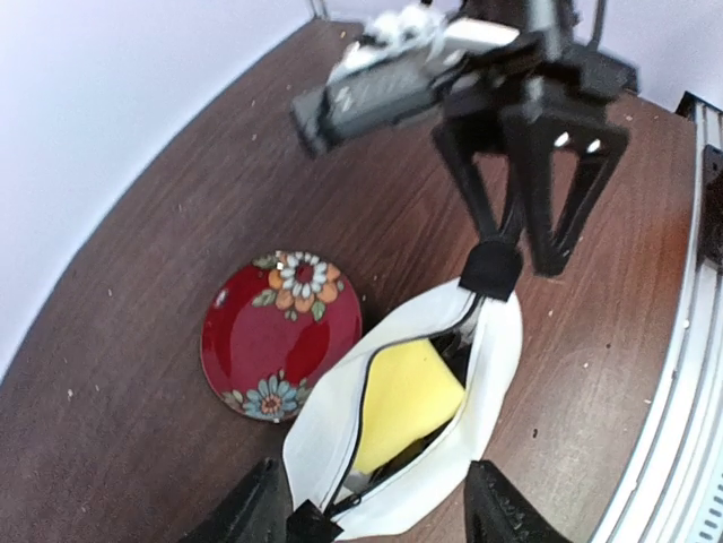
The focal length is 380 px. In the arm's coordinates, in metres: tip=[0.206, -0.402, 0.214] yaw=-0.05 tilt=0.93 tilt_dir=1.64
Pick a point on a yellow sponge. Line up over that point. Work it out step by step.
Yellow sponge: at (415, 395)
Going straight down, the gripper lands at: (410, 474)
Gap right in the image ≈ 0.004 m
Gap up in the image ≈ 0.048 m
Image right, in the arm's axes = (cos(yaw), sin(yaw)) = (cos(-0.05), sin(-0.05)) = (0.999, -0.050)
Image up, in the arm's axes = (-sin(yaw), cos(yaw)) = (0.050, 0.999)
Move = gap right · image right + gap up · image up = 0.004 · (0.999, -0.050) + 0.048 · (0.050, 0.999) = (0.006, 0.048) m
Goal = tip + move = (0.206, -0.402) + (0.006, 0.048) = (0.212, -0.354) m
Length of the move = √(0.006² + 0.048²) = 0.048 m
Lined up to begin with (within 0.02 m)? 0.048 ≥ 0.02, so no
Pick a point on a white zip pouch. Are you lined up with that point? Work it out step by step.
White zip pouch: at (369, 503)
Going straight down, the gripper lands at: (410, 474)
Gap right in the image ≈ -0.024 m
Gap up in the image ≈ -0.017 m
Image right, in the arm's axes = (cos(yaw), sin(yaw)) = (cos(-0.05), sin(-0.05)) = (0.999, -0.050)
Image up, in the arm's axes = (-sin(yaw), cos(yaw)) = (0.050, 0.999)
Move = gap right · image right + gap up · image up = -0.024 · (0.999, -0.050) + (-0.017) · (0.050, 0.999) = (-0.025, -0.016) m
Goal = tip + move = (0.206, -0.402) + (-0.025, -0.016) = (0.181, -0.418) m
Length of the move = √((-0.025)² + (-0.016)²) = 0.030 m
Lined up (within 0.02 m)? 0.030 ≥ 0.02, so no
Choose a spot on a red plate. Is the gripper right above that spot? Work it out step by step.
Red plate: at (282, 322)
Going straight down, the gripper lands at: (410, 474)
Gap right in the image ≈ -0.116 m
Gap up in the image ≈ 0.130 m
Image right, in the arm's axes = (cos(yaw), sin(yaw)) = (cos(-0.05), sin(-0.05)) = (0.999, -0.050)
Image up, in the arm's axes = (-sin(yaw), cos(yaw)) = (0.050, 0.999)
Move = gap right · image right + gap up · image up = -0.116 · (0.999, -0.050) + 0.130 · (0.050, 0.999) = (-0.109, 0.136) m
Goal = tip + move = (0.206, -0.402) + (-0.109, 0.136) = (0.097, -0.266) m
Length of the move = √((-0.109)² + 0.136²) = 0.174 m
Lined up (within 0.02 m)? 0.174 ≥ 0.02, so no
